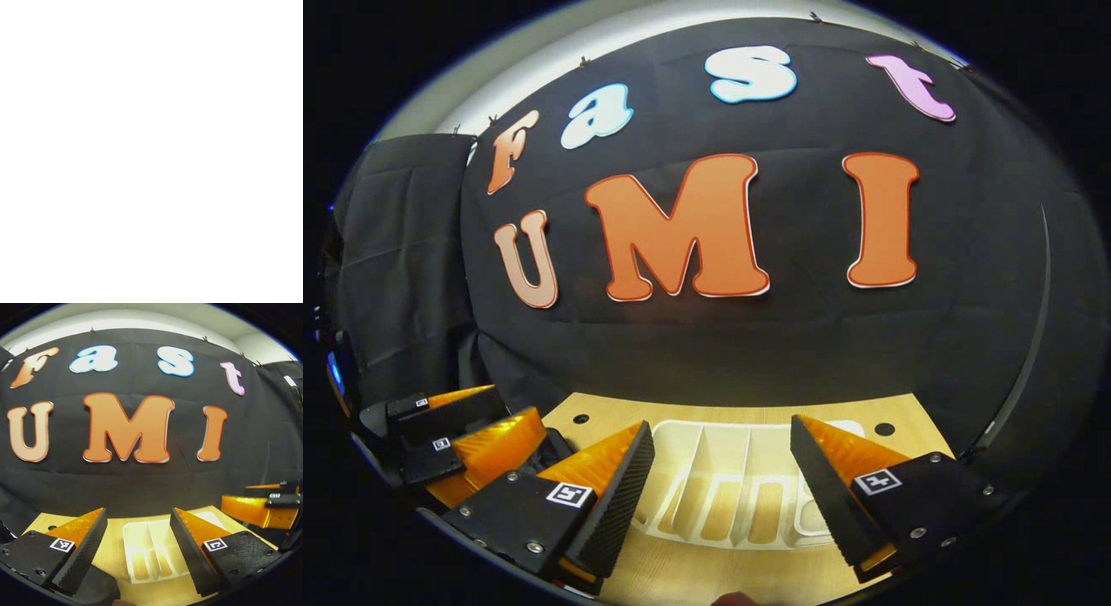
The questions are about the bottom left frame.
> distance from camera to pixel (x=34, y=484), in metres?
0.471 m
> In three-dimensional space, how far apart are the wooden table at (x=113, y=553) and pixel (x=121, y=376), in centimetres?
79.1 cm
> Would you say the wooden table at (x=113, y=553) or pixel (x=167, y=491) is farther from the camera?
Pixel (x=167, y=491)
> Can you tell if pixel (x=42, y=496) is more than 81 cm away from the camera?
No
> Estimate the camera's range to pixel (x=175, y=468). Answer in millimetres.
619 mm
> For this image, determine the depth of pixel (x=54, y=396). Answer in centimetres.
39.7 cm
